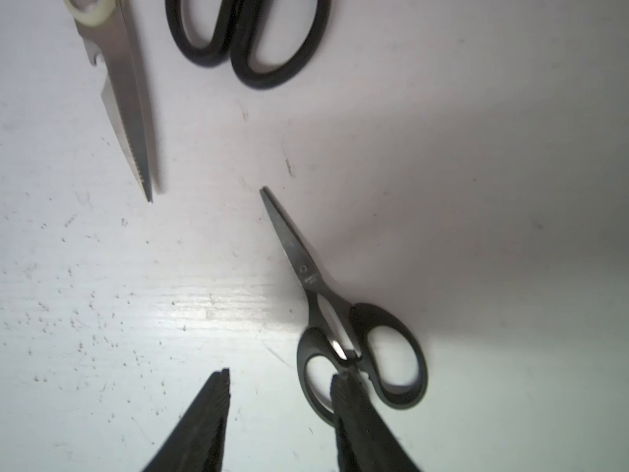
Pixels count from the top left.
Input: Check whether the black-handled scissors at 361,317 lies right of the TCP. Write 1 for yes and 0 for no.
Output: 1
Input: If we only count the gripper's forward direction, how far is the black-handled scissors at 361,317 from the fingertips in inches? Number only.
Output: 1.3
